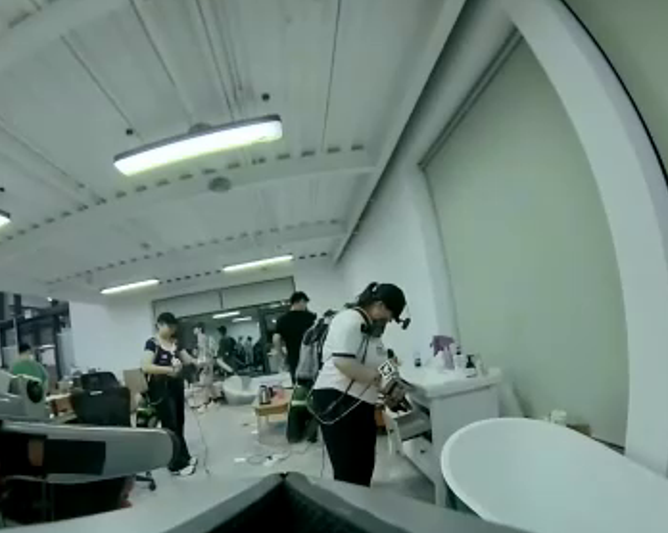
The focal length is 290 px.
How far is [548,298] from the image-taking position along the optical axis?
1.456 metres

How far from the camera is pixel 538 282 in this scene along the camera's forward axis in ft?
5.004

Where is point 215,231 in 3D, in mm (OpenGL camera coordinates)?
(-1695, 566, -4074)

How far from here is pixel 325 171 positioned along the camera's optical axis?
9.231ft

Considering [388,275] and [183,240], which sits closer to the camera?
[388,275]

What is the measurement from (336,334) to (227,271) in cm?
358.0

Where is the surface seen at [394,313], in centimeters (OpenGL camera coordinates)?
(33.1, -24.6, -156.5)

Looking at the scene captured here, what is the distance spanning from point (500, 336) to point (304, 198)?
2.764 metres

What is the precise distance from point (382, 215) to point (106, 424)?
347.1 cm

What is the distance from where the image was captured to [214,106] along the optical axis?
1.943m

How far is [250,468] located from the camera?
7.129ft

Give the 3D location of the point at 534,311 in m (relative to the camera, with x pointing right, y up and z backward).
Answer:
(1.166, -0.209, -1.550)

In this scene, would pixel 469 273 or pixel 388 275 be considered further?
pixel 388 275

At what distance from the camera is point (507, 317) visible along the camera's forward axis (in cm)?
177.6

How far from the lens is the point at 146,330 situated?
402.3 cm

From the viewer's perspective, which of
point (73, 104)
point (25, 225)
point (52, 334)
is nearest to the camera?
point (73, 104)

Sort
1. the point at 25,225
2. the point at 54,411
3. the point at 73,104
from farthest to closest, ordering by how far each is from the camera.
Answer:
the point at 25,225 → the point at 54,411 → the point at 73,104

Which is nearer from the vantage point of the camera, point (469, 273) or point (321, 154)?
point (469, 273)

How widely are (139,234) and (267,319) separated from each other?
2.296 meters

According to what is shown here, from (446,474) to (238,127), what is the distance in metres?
2.123

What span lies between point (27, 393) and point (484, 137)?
7.529 feet

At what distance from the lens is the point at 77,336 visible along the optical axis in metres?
3.663

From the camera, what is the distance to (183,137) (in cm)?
173.7
